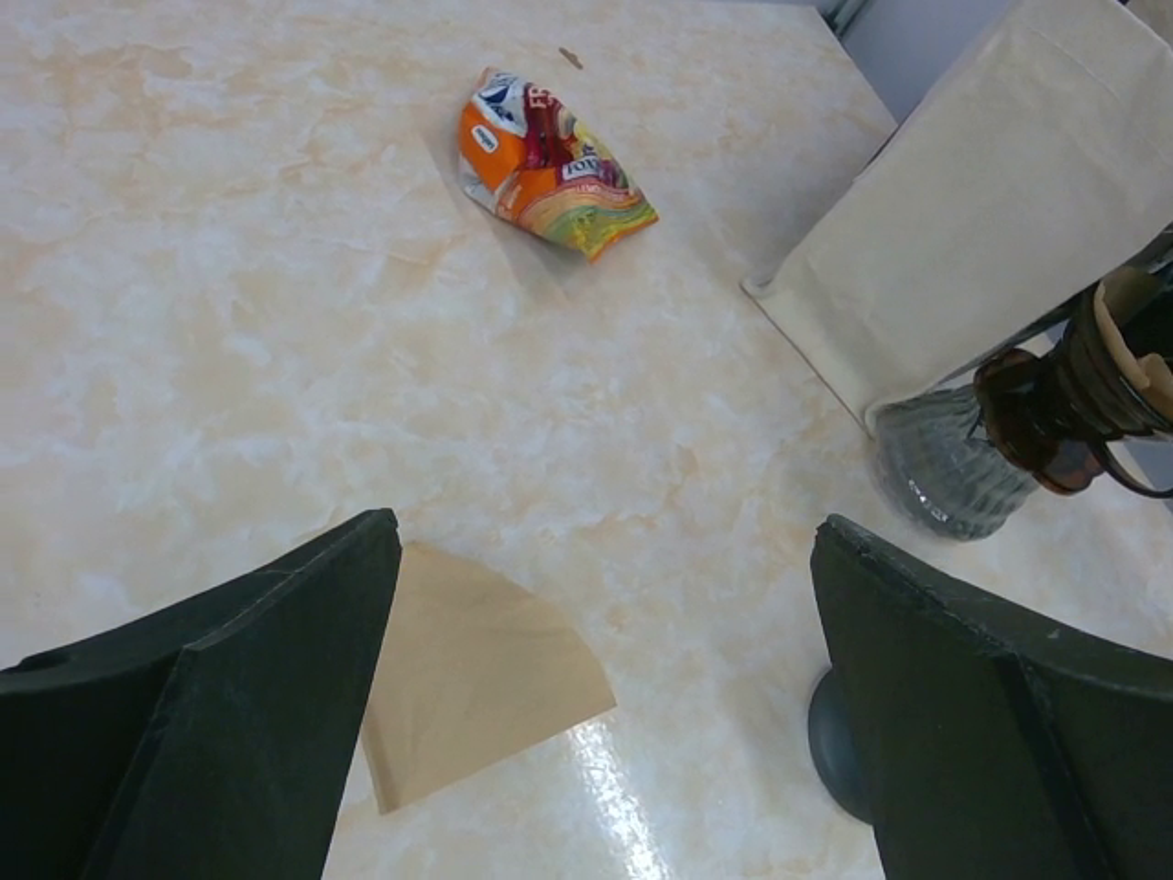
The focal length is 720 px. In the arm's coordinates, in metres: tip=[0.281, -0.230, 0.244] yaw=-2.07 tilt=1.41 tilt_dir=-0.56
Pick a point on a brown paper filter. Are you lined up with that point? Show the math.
Brown paper filter: at (486, 673)
Going straight down, the gripper lands at: (433, 705)
Error right in the image ~ 0.023 m
Error up in the image ~ 0.015 m
Image right, in the arm's axes = (cos(yaw), sin(yaw)) = (cos(-2.07), sin(-2.07)) = (-0.479, -0.878)
Image up, in the arm's axes = (-sin(yaw), cos(yaw)) = (0.878, -0.479)
Move = error right * image right + error up * image up = 0.023 * (-0.479, -0.878) + 0.015 * (0.878, -0.479) = (0.002, -0.027) m
New position = tip + move = (0.281, -0.230) + (0.002, -0.027) = (0.283, -0.257) m
Length of the move = sqrt(0.002**2 + (-0.027)**2) = 0.027 m
Lined up (within 0.02 m)? 0.027 >= 0.02, so no
